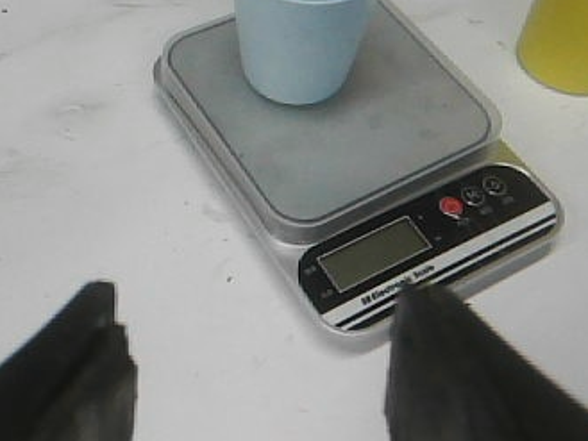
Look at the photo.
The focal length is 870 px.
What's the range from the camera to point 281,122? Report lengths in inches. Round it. Point 281,122 lies at roughly 18 inches from the camera.
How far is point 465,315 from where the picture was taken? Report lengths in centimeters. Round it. Point 465,315 has a depth from the camera of 11 centimeters.
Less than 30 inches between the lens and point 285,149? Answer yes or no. Yes.
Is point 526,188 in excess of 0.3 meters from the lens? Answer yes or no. Yes.
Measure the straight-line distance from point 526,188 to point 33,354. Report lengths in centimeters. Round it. The estimated distance from point 33,354 to point 526,188 is 39 centimeters.
